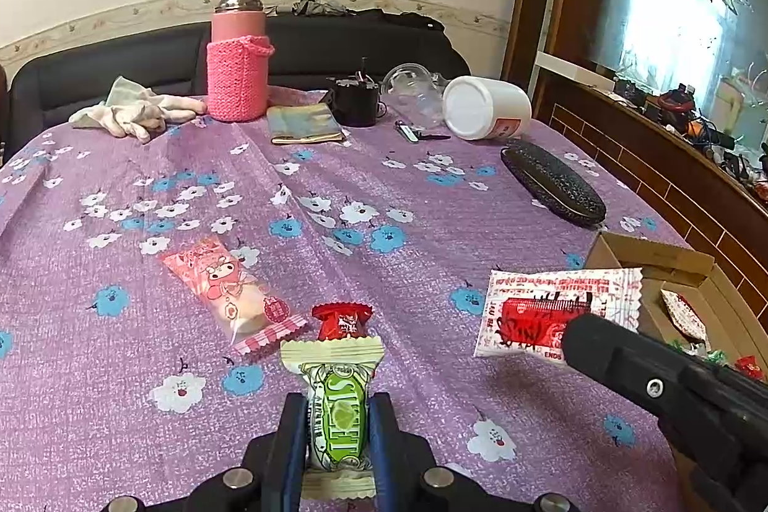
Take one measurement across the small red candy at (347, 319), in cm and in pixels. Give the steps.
Physical size ≈ 2.5 cm
Edge pixels: (320, 322), (370, 317)
Size in pixels = √((370 − 320)² + (322 − 317)²) = 50 px
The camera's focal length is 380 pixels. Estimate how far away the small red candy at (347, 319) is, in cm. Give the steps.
Distance from the camera = focal length × physical size / size in pixels = 380 × 2.5 / 50 = 19.0 cm
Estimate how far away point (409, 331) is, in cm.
20.1
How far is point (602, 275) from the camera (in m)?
0.107
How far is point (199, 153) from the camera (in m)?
0.364
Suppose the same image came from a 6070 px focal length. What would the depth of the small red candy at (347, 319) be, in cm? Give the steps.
Distance from the camera = focal length × physical size / size in pixels = 6070 × 2.5 / 50 = 303.5 cm
